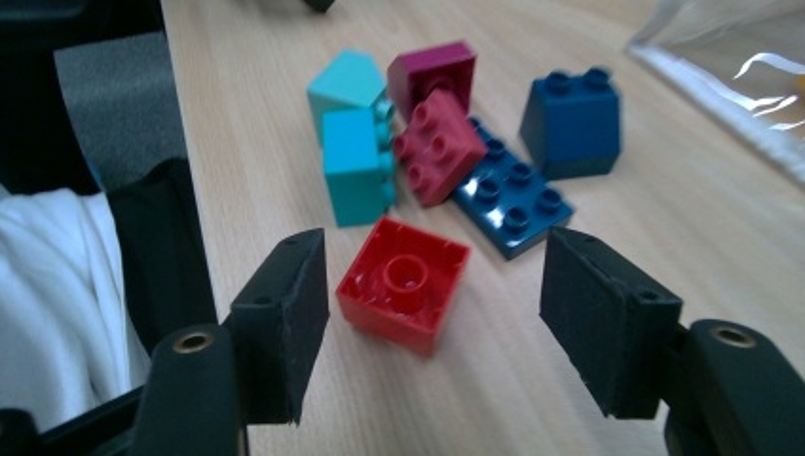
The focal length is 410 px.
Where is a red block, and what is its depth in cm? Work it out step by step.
Position in the image: (395, 289)
Edge pixels: (379, 334), (418, 231)
Size in pixels = √((418 - 379)² + (334 - 231)²) = 110 px
Real size ≈ 3.5 cm
Depth = focal length · real size / size in pixels = 410 · 3.5 / 110 = 13.0 cm
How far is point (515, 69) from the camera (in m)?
0.222
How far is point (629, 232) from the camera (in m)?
0.159
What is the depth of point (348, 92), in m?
0.163
